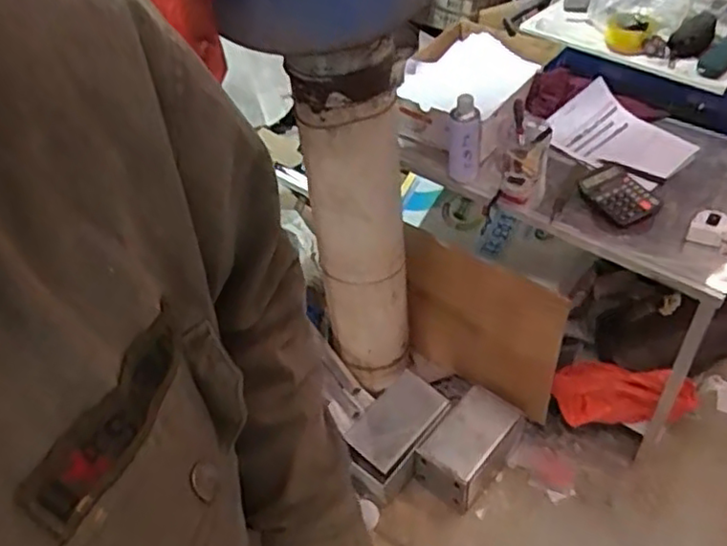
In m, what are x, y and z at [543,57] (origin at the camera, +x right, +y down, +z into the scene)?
(0.393, -0.468, 1.448)

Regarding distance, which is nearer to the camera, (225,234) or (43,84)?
(43,84)

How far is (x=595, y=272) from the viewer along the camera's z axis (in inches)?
63.61

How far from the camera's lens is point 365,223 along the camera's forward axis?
4.435 ft

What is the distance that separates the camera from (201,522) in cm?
28.0

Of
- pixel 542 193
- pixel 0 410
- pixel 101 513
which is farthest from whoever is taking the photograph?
pixel 542 193

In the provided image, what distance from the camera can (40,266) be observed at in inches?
9.06

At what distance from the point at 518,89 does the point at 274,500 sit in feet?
3.812

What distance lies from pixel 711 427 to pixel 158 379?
1.507 metres

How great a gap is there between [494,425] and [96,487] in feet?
4.250

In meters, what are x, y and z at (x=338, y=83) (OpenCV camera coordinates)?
(-0.044, -0.327, 1.152)

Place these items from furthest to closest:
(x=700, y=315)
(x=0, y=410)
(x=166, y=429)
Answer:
1. (x=700, y=315)
2. (x=166, y=429)
3. (x=0, y=410)

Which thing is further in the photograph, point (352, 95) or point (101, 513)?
point (352, 95)

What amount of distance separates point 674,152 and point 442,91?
1.676ft

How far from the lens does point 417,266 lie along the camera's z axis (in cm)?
162.4

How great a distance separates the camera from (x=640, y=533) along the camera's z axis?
4.547 ft

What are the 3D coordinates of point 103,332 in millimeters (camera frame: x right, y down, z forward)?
(-100, 23, 255)

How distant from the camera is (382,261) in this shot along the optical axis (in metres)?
1.413

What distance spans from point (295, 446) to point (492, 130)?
108.9 centimetres

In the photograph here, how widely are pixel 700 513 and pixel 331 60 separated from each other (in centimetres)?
117.5

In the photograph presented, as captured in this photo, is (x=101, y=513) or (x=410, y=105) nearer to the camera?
(x=101, y=513)

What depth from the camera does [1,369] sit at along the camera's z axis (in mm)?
218

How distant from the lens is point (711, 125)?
136.2 centimetres
